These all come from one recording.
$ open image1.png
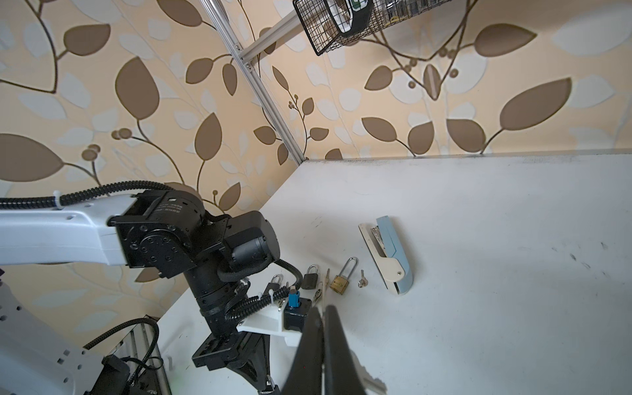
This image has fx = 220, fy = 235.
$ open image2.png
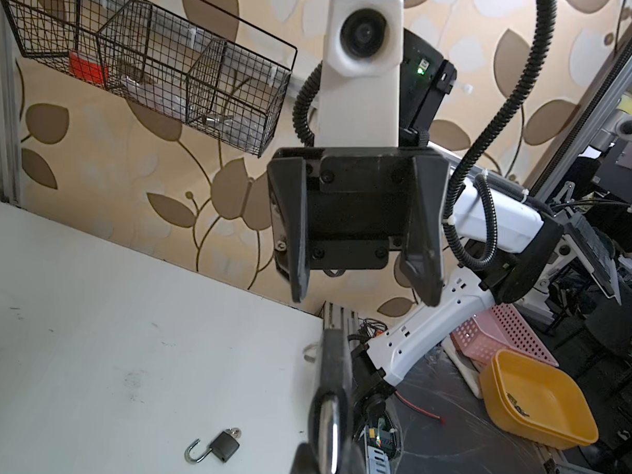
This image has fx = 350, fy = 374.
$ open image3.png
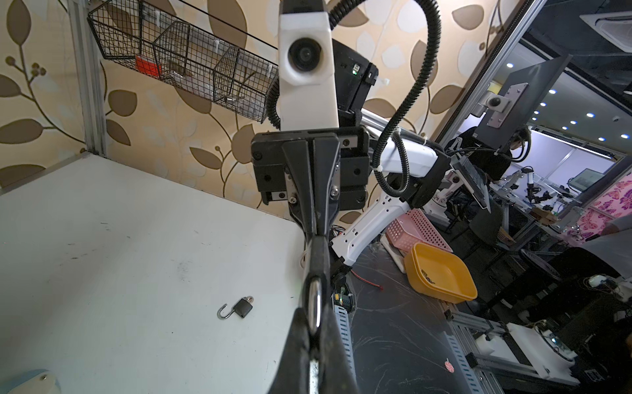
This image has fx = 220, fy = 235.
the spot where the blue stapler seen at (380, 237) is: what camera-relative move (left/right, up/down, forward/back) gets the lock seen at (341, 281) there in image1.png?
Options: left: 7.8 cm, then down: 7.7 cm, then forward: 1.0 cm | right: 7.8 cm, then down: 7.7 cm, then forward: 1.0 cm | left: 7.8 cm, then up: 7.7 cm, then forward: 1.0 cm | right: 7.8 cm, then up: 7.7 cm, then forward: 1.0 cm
right: 7.8 cm, then up: 7.7 cm, then forward: 1.0 cm
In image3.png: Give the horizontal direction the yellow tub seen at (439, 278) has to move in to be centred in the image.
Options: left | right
left
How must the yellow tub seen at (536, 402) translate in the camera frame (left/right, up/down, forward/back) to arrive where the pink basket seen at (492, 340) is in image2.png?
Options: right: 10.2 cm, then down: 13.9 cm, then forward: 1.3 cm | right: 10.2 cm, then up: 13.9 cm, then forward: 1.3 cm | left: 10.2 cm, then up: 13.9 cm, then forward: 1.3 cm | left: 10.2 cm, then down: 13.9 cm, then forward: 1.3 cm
left: 10.2 cm, then up: 13.9 cm, then forward: 1.3 cm
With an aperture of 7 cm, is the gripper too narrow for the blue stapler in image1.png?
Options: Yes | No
No
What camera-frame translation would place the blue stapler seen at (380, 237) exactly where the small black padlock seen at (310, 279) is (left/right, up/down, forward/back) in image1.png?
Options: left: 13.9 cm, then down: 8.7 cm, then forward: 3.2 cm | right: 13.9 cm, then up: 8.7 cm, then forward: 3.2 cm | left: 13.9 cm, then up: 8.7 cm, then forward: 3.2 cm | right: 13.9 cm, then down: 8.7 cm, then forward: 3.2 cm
left: 13.9 cm, then down: 8.7 cm, then forward: 3.2 cm
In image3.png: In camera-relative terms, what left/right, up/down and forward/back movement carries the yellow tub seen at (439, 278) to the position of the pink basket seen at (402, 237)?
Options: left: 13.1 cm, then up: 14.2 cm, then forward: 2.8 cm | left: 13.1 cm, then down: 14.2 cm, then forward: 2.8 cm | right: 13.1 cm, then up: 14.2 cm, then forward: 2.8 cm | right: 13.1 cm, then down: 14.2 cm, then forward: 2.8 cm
left: 13.1 cm, then up: 14.2 cm, then forward: 2.8 cm
